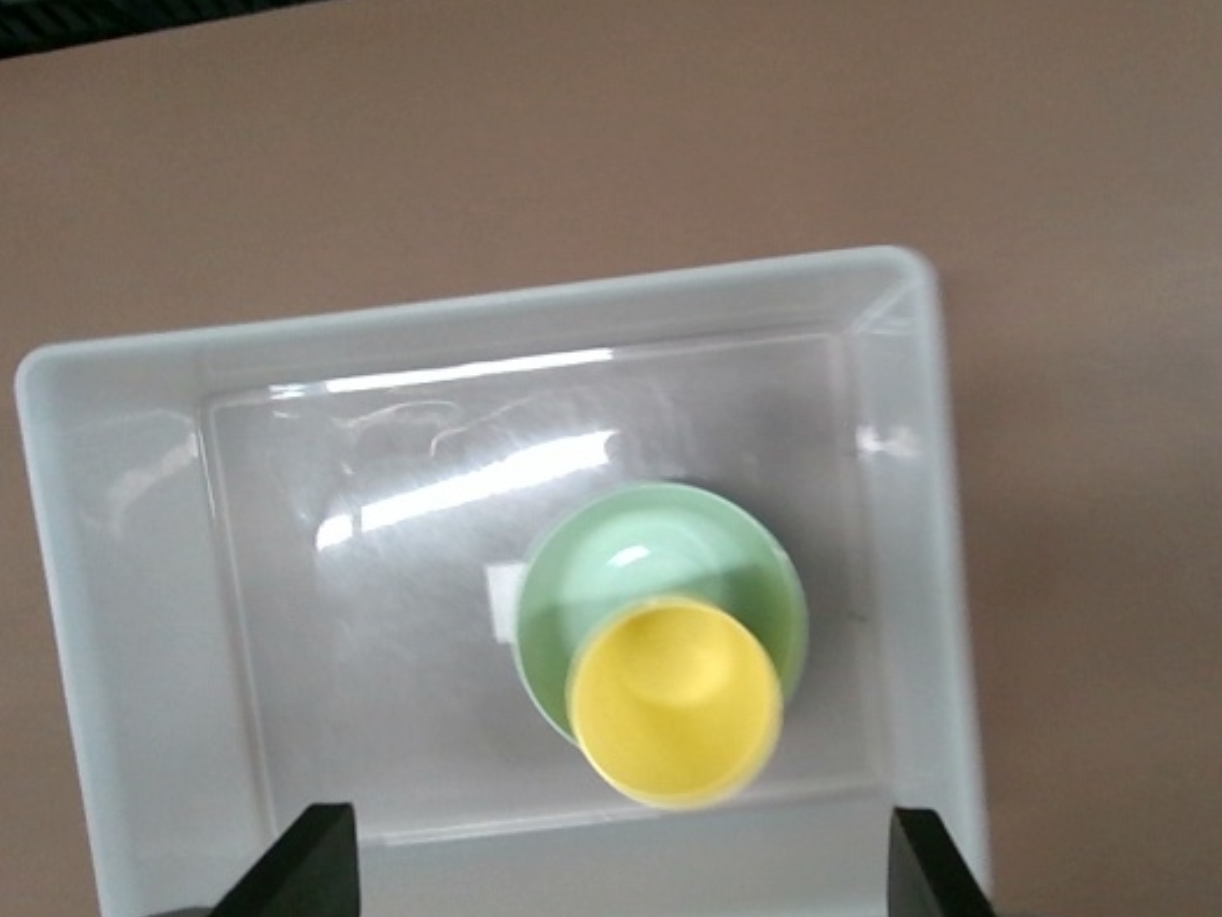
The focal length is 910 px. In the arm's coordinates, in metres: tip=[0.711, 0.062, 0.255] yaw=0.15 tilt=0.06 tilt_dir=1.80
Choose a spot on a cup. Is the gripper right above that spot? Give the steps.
Cup: at (675, 703)
Where the gripper would land: (658, 665)
Error right in the image: about 0.006 m
Error up in the image: about -0.016 m
Image right, in the arm's axes = (cos(yaw), sin(yaw)) = (cos(0.15), sin(0.15)) = (0.989, 0.149)
Image up, in the arm's axes = (-sin(yaw), cos(yaw)) = (-0.149, 0.989)
Move = error right * image right + error up * image up = 0.006 * (0.989, 0.149) + (-0.016) * (-0.149, 0.989) = (0.008, -0.015) m
New position = tip + move = (0.711, 0.062) + (0.008, -0.015) = (0.719, 0.047) m
Length of the move = sqrt(0.008^2 + (-0.015)^2) = 0.017 m
Lined up (within 0.02 m)? 0.017 < 0.02, so yes
